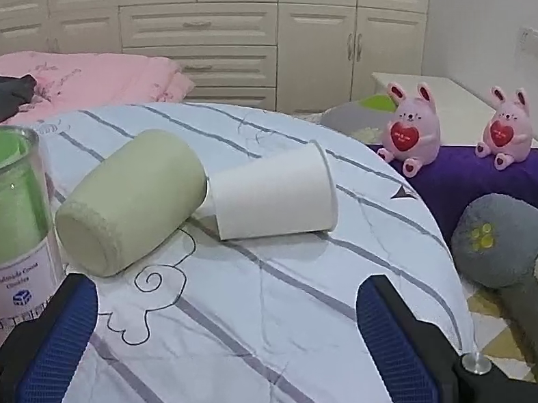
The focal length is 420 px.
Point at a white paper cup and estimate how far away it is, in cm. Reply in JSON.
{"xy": [276, 197], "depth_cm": 29.6}
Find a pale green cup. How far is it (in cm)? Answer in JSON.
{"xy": [130, 202], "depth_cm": 27.4}
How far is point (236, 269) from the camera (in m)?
0.29
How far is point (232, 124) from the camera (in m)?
0.53
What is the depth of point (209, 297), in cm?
26.6
